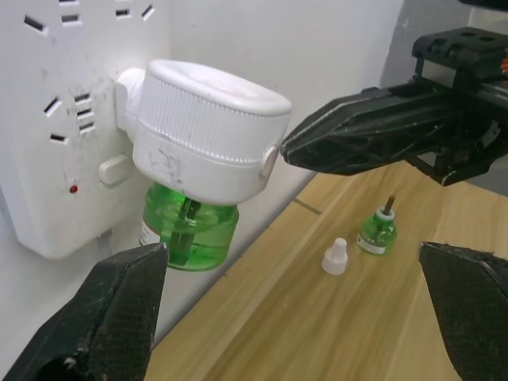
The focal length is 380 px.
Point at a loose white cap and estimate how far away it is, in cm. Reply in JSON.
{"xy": [336, 258], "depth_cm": 42.2}
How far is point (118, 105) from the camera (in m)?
0.18
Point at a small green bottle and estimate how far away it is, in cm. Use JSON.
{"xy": [379, 231], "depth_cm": 44.4}
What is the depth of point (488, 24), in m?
0.15
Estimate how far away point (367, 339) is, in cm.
36.7
